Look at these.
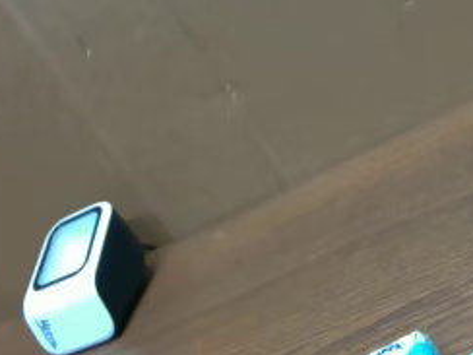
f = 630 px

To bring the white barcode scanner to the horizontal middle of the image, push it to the right.
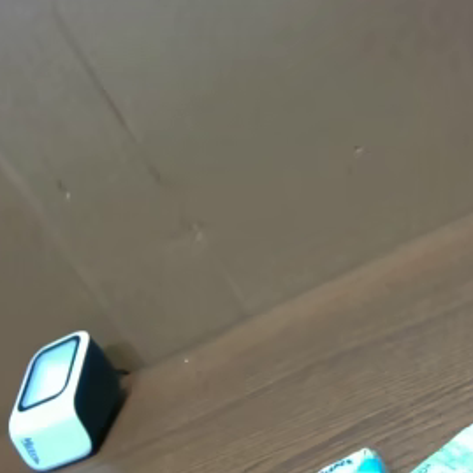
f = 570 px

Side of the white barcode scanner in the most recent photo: left.
